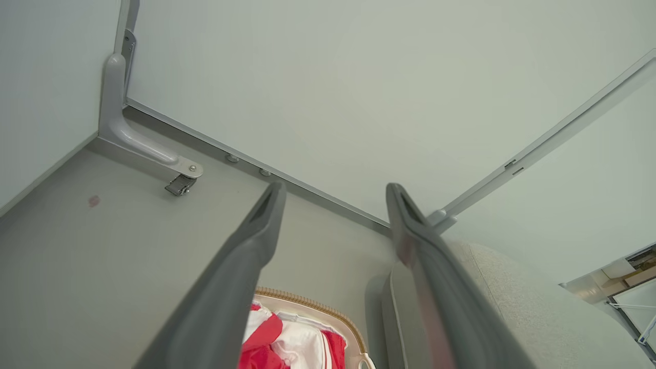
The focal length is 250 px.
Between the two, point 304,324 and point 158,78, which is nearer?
point 304,324

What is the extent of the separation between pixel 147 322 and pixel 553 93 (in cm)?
98.3

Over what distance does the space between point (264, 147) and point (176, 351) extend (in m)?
0.648

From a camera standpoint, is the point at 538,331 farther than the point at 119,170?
No

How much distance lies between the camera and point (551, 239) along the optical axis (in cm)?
97.0

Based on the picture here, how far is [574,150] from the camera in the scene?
2.289 feet

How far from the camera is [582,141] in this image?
678 millimetres

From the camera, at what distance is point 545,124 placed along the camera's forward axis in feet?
2.122

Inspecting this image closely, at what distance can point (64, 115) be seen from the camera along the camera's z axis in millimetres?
357

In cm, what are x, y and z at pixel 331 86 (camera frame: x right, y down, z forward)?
(0.6, -20.6, 56.7)

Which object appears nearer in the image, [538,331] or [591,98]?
[538,331]

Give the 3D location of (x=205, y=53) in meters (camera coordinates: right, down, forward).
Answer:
(-0.258, -0.258, 0.513)

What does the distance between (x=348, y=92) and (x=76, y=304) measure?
631mm

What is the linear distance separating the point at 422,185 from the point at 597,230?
0.819m

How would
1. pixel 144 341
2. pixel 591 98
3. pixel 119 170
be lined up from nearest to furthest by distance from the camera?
pixel 144 341 → pixel 119 170 → pixel 591 98

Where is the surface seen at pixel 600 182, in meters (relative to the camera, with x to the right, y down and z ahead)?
(0.888, 0.019, 0.773)

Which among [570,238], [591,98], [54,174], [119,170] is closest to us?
[54,174]

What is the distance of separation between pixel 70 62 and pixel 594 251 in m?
1.757

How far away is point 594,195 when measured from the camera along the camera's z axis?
0.815m

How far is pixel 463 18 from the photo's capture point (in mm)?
482

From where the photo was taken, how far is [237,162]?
2.495 ft

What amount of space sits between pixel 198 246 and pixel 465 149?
2.364 feet

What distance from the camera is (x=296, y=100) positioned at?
0.588 metres
